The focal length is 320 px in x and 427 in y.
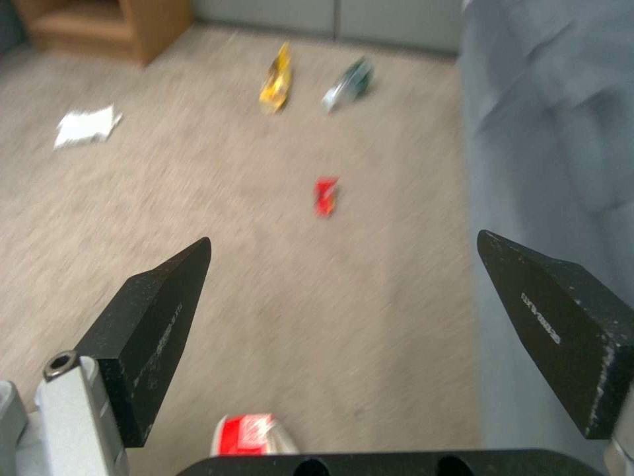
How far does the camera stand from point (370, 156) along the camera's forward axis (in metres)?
0.717

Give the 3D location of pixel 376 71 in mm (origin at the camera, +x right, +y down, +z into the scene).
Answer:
(169, -360, 931)

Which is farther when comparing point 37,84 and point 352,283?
point 37,84

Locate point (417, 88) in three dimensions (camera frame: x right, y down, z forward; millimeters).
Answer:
(271, -306, 878)

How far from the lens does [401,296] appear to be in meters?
0.513

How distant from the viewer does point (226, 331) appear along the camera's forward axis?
0.478 meters

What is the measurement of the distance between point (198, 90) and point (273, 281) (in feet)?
1.878

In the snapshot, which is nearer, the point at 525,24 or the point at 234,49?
the point at 525,24

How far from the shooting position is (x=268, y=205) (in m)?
0.630

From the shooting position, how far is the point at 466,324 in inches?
19.11

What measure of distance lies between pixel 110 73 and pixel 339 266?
2.832ft

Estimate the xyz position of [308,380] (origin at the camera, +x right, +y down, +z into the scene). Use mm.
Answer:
(-13, 147, 436)

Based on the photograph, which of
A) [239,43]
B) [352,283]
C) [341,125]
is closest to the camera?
[352,283]

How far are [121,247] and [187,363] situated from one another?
0.795ft

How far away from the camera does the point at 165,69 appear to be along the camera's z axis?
956mm

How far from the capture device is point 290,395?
425 millimetres

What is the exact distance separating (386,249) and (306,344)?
7.84 inches

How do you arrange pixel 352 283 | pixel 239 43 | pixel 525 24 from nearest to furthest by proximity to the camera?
pixel 525 24 → pixel 352 283 → pixel 239 43

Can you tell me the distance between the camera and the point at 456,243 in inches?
22.68

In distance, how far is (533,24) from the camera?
33.1cm

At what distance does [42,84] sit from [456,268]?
44.64 inches

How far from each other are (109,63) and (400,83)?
87.8cm
